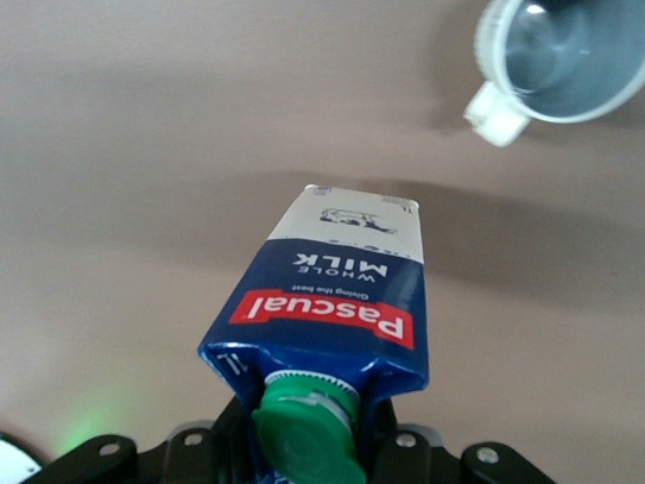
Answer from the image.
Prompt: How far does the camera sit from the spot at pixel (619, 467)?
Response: 45.7 cm

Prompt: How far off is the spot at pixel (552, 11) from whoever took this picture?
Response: 30.6 cm

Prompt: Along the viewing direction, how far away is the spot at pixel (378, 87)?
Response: 34.4 cm

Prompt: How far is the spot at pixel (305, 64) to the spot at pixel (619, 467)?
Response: 49.9 cm

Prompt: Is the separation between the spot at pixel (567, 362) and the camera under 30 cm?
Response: No

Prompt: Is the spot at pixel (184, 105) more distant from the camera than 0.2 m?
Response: Yes

